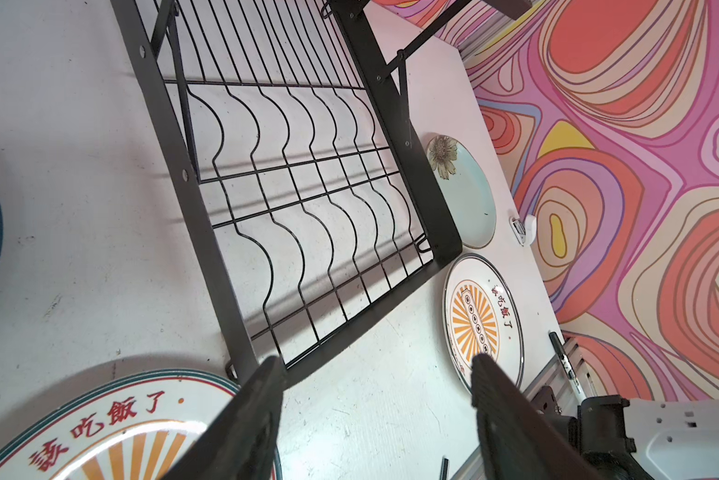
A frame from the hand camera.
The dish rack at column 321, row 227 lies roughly 24.5 cm from the fingertips.
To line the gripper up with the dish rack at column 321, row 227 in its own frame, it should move 5.8 cm to the left and 8.8 cm down.
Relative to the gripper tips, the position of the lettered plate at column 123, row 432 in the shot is lower.
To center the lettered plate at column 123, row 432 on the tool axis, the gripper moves 15.8 cm to the left and 12.2 cm down.
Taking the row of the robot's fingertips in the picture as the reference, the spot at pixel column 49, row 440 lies below it.
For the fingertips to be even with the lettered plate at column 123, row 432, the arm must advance 5.3 cm.
